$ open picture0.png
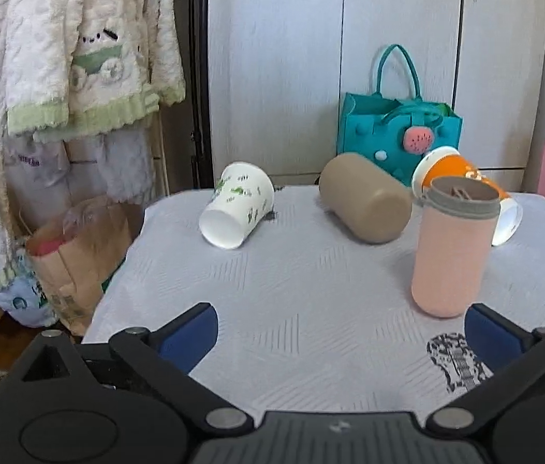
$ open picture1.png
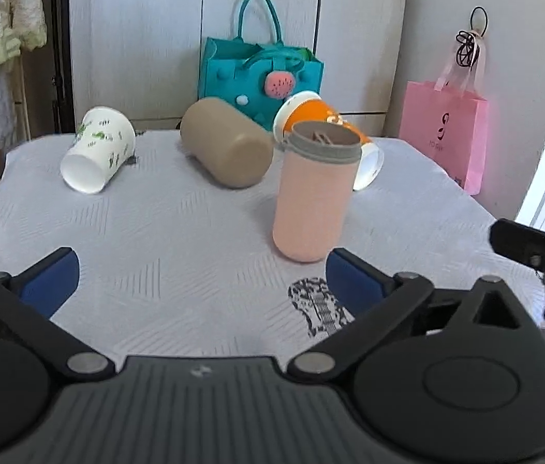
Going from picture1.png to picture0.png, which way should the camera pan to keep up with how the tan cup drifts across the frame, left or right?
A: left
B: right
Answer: B
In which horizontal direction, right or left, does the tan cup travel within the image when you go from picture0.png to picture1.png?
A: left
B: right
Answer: A
